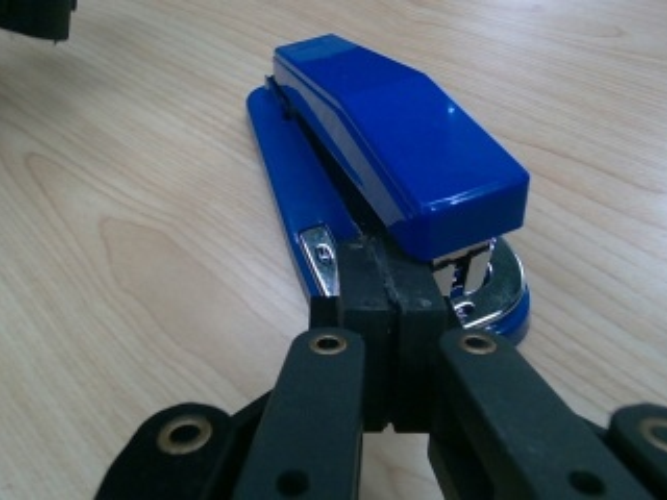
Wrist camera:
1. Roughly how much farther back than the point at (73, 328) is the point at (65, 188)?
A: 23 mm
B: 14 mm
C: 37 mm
C: 37 mm
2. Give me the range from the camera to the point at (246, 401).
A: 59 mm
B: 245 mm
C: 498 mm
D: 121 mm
D: 121 mm
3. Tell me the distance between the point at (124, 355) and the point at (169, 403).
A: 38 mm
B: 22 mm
B: 22 mm
